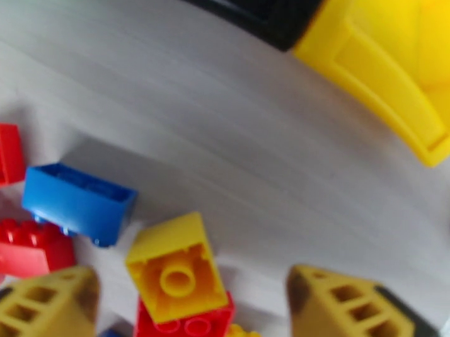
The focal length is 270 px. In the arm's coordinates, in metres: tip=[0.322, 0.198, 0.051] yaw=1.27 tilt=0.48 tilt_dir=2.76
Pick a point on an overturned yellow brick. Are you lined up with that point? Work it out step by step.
Overturned yellow brick: pixel (176, 276)
Going straight down, the gripper lands at: (200, 274)
Gap right in the image ≈ -0.010 m
Gap up in the image ≈ -0.002 m
Image right, in the arm's axes = (cos(yaw), sin(yaw)) = (cos(1.27), sin(1.27)) = (0.296, 0.955)
Image up, in the arm's axes = (-sin(yaw), cos(yaw)) = (-0.955, 0.296)
Move = gap right × image right + gap up × image up = -0.010 × (0.296, 0.955) + (-0.002) × (-0.955, 0.296) = (-0.001, -0.010) m
New position = tip + move = (0.322, 0.198) + (-0.001, -0.010) = (0.321, 0.188) m
Length of the move = √((-0.001)² + (-0.010)²) = 0.010 m
Lined up (within 0.02 m)? 0.010 < 0.02, so yes
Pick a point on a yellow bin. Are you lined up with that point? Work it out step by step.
Yellow bin: pixel (387, 84)
Going straight down, the gripper lands at: (200, 274)
Gap right in the image ≈ 0.085 m
Gap up in the image ≈ 0.079 m
Image right, in the arm's axes = (cos(yaw), sin(yaw)) = (cos(1.27), sin(1.27)) = (0.296, 0.955)
Image up, in the arm's axes = (-sin(yaw), cos(yaw)) = (-0.955, 0.296)
Move = gap right × image right + gap up × image up = 0.085 × (0.296, 0.955) + 0.079 × (-0.955, 0.296) = (-0.050, 0.105) m
New position = tip + move = (0.322, 0.198) + (-0.050, 0.105) = (0.272, 0.303) m
Length of the move = √((-0.050)² + 0.105²) = 0.116 m
Lined up (within 0.02 m)? 0.116 ≥ 0.02, so no
